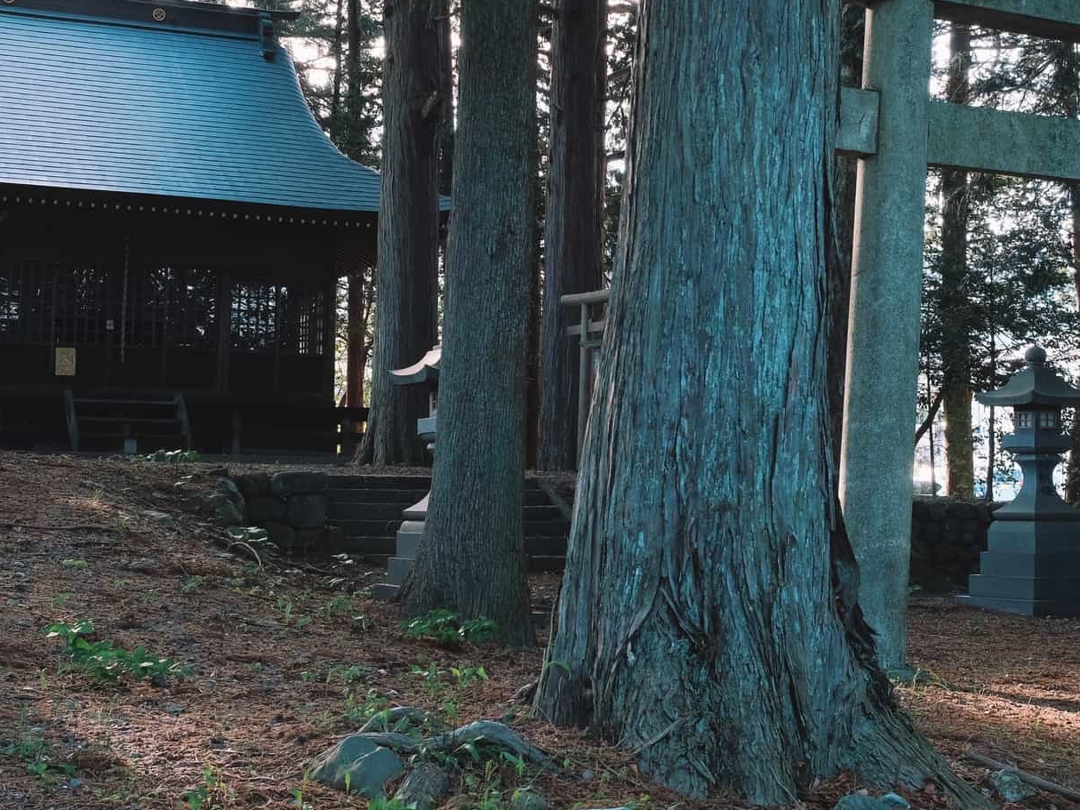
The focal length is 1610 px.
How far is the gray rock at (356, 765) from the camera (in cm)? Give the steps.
Edges: (310, 767), (405, 767)
Real size ≈ 25.2 cm
Apparent size = 405 − 310 = 95 px
Depth = focal length × real size ÷ apparent size = 1610 × 25.2 ÷ 95 = 427.1 cm
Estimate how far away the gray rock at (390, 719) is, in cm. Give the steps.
Edges: (360, 727), (426, 726)
Real size ≈ 19.3 cm
Apparent size = √((426 − 360)² + (727 − 726)²) = 66 px
Depth = focal length × real size ÷ apparent size = 1610 × 19.3 ÷ 66 = 470.8 cm
